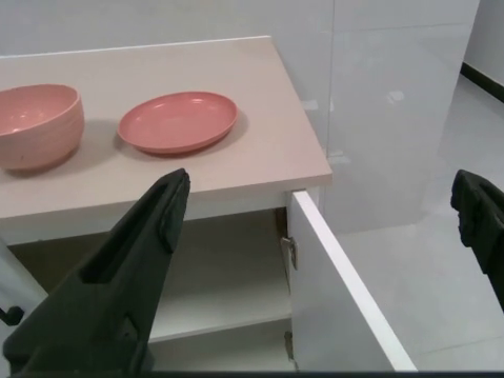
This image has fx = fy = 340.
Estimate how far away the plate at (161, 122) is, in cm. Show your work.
Physical size ≈ 16.6 cm
Edge pixels: (120, 122), (235, 122)
Size in pixels = 235 − 120 = 115 px
Depth = focal length × physical size ÷ size in pixels = 340 × 16.6 ÷ 115 = 49.1 cm
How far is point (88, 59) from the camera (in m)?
0.779
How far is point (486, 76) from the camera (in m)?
2.085
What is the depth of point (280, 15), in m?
0.861
